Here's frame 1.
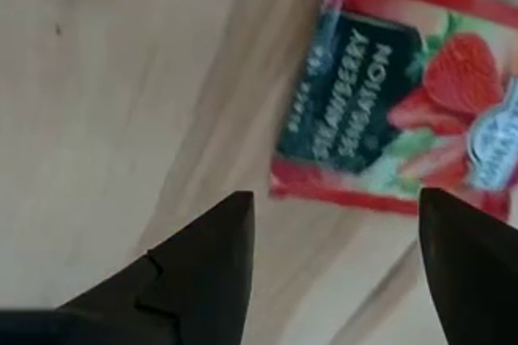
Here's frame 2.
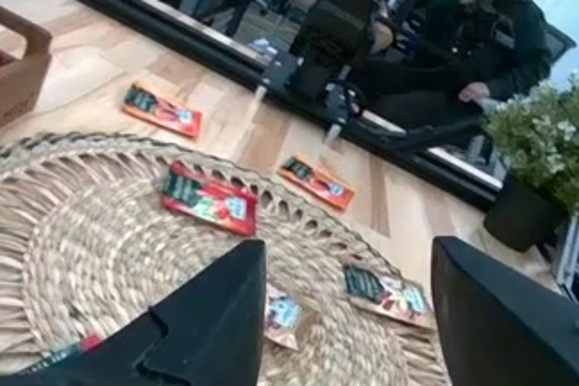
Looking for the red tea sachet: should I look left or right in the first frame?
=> Right.
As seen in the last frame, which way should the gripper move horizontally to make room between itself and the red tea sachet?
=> Right.
